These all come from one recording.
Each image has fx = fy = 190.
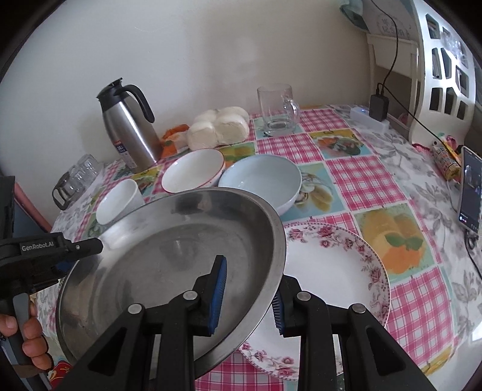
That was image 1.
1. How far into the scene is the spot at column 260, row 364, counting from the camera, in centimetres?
13.1 centimeters
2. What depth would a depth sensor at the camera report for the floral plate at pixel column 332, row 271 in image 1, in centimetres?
19.5 centimeters
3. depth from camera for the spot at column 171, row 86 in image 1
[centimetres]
46.5 centimeters
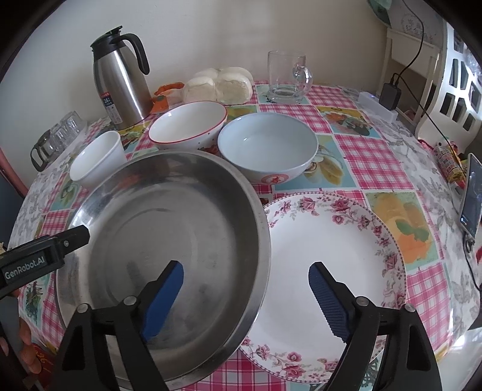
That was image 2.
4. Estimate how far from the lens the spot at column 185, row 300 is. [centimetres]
13.4 centimeters
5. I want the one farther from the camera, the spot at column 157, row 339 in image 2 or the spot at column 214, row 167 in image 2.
the spot at column 214, row 167 in image 2
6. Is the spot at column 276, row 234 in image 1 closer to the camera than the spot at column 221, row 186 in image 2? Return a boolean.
true
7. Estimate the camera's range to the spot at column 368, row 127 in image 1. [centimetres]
37.3 centimeters
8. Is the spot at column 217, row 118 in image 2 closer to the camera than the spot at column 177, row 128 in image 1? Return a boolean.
true
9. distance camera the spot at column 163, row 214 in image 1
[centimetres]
20.3 centimeters
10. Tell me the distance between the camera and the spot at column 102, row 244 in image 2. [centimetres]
16.3 centimeters
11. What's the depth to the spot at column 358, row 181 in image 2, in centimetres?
22.0 centimeters
